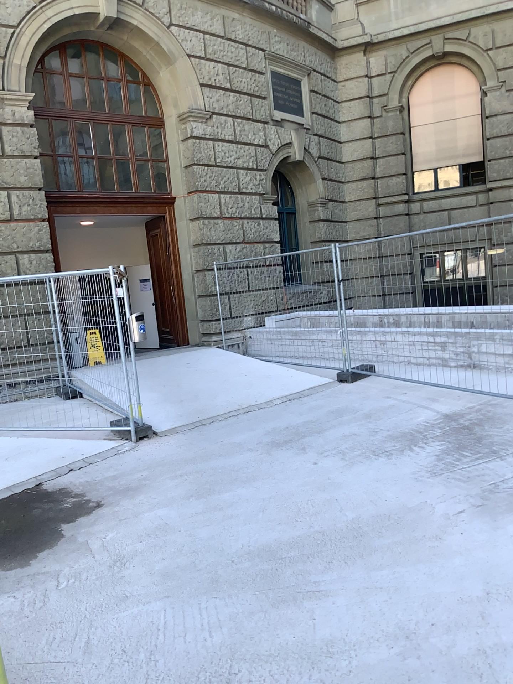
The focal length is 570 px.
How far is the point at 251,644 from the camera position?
257 cm

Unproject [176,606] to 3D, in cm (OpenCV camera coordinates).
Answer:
(-41, 142, 296)

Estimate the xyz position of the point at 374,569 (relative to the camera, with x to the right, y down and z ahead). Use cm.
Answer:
(65, 127, 309)

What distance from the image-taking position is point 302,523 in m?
3.78

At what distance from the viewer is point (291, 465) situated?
498 cm

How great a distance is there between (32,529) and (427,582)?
9.48 ft

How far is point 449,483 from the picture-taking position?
411cm

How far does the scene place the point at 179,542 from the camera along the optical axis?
3725 millimetres

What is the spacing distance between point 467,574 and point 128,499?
2695 mm

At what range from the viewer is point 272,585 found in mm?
3051

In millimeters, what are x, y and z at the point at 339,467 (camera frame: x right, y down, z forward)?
(704, 1115, 4758)

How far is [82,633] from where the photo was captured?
2.84m

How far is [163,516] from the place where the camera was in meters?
4.19

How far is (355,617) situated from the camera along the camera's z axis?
2678 millimetres
